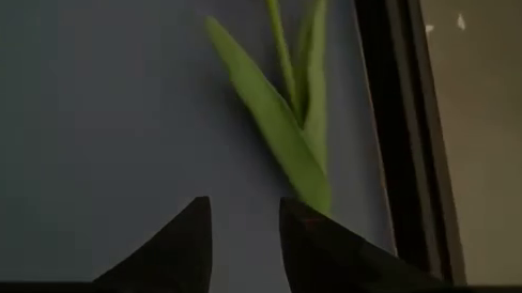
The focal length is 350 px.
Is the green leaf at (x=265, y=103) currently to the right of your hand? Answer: Yes
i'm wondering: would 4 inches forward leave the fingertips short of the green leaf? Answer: No
